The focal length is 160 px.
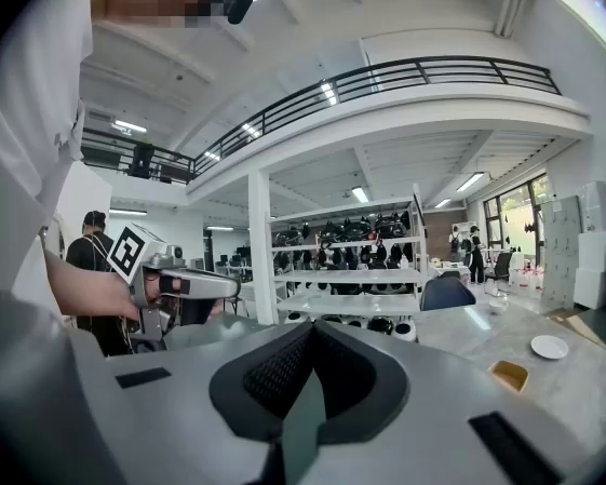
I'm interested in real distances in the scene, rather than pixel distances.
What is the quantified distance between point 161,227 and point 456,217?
29.905ft

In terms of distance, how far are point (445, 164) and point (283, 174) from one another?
3.313 m

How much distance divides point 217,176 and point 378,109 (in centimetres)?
284.0

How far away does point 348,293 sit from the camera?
111.26 inches

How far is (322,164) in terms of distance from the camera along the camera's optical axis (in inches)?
108.23

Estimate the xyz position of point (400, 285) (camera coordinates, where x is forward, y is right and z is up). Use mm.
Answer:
(2010, 1337, -603)

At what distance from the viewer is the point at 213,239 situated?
5339 millimetres

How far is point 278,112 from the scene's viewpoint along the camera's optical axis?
234.0cm

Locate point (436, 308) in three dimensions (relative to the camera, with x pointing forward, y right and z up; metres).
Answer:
(0.902, 0.937, -0.470)

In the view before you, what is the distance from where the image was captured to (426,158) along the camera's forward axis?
233.9 centimetres

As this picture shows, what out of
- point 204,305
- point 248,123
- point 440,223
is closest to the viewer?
point 204,305

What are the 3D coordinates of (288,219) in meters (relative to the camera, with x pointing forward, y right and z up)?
(2.280, -0.198, 0.318)

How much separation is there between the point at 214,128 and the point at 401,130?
510.9 cm

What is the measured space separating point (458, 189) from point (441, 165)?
104.1 centimetres

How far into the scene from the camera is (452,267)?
2.555 m

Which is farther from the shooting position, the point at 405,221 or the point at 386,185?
the point at 386,185

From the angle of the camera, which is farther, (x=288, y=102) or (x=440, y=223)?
(x=440, y=223)

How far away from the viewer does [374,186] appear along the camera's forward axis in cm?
349.9

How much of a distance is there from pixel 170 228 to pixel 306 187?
4.077 metres

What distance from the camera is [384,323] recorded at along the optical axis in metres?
1.757

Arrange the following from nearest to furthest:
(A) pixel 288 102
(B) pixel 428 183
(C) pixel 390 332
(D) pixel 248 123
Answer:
1. (C) pixel 390 332
2. (A) pixel 288 102
3. (D) pixel 248 123
4. (B) pixel 428 183

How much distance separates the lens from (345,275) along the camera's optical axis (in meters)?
2.036

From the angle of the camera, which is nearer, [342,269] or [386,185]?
[342,269]
